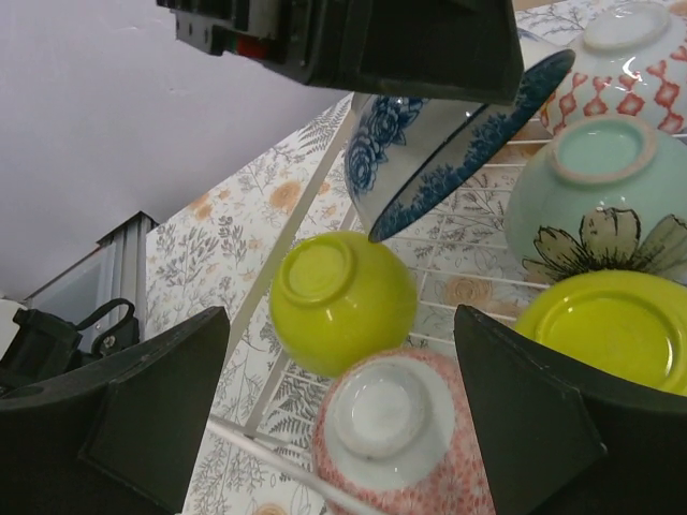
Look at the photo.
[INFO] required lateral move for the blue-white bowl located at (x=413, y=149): right
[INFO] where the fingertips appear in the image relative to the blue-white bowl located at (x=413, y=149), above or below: below
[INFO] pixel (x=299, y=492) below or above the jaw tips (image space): below
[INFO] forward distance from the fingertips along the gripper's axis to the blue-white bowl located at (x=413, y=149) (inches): 1.8
